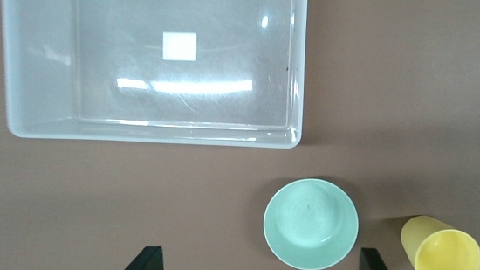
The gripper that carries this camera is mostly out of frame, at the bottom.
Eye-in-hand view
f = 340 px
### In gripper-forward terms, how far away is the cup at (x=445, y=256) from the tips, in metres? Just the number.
0.265

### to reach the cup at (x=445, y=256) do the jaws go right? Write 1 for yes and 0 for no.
1

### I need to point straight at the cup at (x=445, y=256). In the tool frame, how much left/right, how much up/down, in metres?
0.223 right, then 0.113 down

